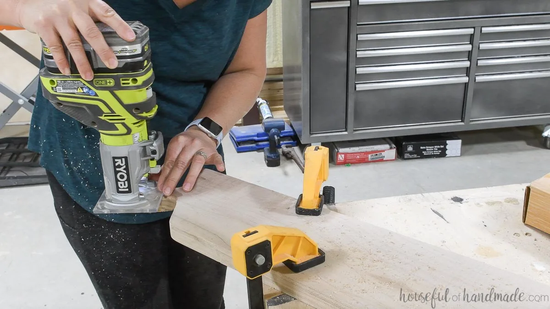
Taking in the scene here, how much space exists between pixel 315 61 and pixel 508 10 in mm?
1139

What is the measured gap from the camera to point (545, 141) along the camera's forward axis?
3.04m

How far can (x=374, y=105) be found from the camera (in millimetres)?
2750

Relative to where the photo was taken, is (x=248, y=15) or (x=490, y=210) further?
(x=490, y=210)

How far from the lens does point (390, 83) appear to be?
2.68 m

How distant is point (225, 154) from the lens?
299 cm

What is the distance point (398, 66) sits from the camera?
8.72 feet

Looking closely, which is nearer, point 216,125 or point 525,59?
point 216,125

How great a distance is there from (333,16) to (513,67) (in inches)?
46.8

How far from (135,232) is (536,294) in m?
0.77

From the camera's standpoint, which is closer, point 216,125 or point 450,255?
point 450,255

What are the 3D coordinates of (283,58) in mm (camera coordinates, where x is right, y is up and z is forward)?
(56, 641, 3100)

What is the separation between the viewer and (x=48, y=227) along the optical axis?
231 cm

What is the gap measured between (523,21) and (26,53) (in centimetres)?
297

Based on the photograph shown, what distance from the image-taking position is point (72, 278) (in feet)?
6.49

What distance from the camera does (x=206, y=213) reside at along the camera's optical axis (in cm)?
87

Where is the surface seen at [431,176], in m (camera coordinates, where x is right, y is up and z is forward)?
(0.90, -0.13, 2.68)

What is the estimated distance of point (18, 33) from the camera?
126 inches

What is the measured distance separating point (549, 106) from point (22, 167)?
331cm

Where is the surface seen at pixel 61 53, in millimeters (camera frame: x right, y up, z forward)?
(-312, 147, 681)

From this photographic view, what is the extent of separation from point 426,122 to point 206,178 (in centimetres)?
214

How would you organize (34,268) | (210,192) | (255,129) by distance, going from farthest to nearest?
(255,129) > (34,268) > (210,192)

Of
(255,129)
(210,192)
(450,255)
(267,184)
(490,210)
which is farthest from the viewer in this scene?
(255,129)
